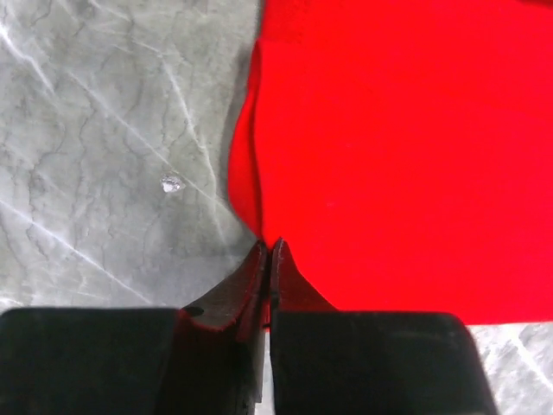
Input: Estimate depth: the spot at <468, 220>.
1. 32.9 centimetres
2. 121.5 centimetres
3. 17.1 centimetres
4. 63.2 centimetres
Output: 3
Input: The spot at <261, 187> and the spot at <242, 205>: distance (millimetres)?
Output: 11 millimetres
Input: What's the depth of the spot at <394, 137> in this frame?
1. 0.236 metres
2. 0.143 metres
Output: 2
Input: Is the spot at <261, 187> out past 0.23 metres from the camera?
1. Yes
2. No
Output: 2
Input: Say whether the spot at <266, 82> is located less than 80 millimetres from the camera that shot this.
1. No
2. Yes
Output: 1
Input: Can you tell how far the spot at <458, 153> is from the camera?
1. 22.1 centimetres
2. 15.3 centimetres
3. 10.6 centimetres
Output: 2
